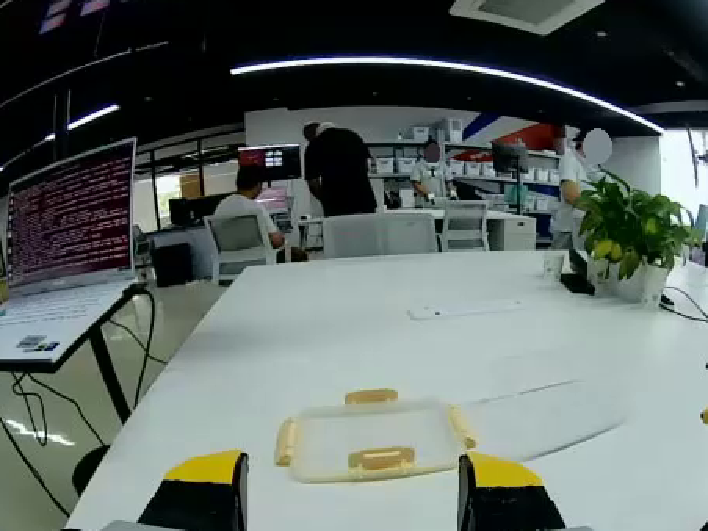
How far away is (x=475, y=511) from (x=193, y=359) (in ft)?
1.788

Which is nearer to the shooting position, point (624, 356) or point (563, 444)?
point (563, 444)

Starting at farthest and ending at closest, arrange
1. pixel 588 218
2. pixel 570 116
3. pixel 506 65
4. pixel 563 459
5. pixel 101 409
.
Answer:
pixel 570 116 → pixel 506 65 → pixel 101 409 → pixel 588 218 → pixel 563 459

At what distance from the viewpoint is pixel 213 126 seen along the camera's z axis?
525.7cm

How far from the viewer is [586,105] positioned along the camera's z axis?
4548 mm

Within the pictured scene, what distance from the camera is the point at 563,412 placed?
31.3 cm

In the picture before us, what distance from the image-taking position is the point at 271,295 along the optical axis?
84.1 centimetres

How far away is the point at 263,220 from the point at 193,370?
187.2 centimetres

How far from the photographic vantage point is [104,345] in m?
0.554

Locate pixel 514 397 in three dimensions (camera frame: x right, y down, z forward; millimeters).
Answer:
(205, 162, 360)

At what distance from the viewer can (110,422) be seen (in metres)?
1.373

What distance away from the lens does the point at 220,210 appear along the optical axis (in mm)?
2263

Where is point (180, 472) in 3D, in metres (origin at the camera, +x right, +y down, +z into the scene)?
(-0.053, 0.060, 0.075)

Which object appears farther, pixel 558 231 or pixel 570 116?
pixel 570 116

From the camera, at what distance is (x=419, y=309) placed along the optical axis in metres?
0.678

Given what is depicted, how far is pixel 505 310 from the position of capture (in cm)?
64.5

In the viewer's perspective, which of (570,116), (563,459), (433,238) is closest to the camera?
(563,459)

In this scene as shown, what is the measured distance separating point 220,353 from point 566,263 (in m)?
1.087

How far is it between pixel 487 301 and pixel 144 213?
5995 mm

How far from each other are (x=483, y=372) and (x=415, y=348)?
0.397 ft

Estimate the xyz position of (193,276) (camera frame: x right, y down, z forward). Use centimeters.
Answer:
(-223.5, 10.8, 424.2)

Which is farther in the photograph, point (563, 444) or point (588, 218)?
point (588, 218)

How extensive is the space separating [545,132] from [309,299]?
656.4 cm
